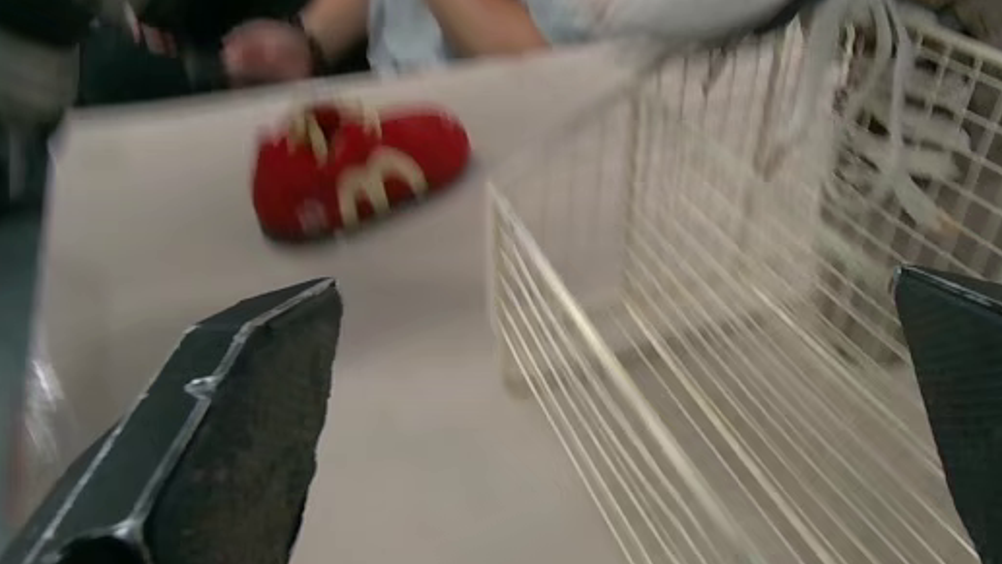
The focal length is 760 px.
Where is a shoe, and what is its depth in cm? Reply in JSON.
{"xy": [340, 165], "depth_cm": 44.2}
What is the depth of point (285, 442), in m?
0.081
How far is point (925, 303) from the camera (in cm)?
9.3
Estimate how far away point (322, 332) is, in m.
0.093
